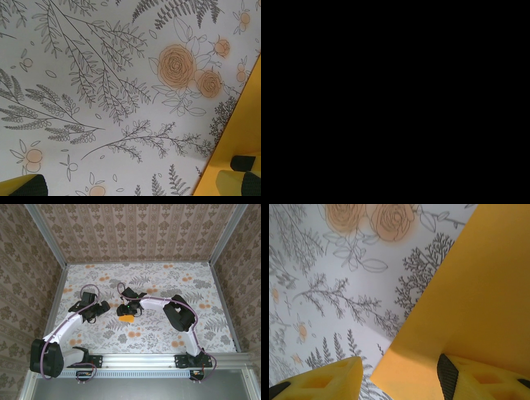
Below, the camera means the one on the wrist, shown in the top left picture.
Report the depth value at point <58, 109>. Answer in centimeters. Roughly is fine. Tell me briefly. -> Maybe 15 cm.
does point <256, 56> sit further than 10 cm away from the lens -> Yes.
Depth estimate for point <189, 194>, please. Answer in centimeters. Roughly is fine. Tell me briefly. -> 19 cm or so.
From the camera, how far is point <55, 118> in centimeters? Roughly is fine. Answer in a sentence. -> I'd estimate 15 cm.
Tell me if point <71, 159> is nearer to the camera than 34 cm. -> Yes.
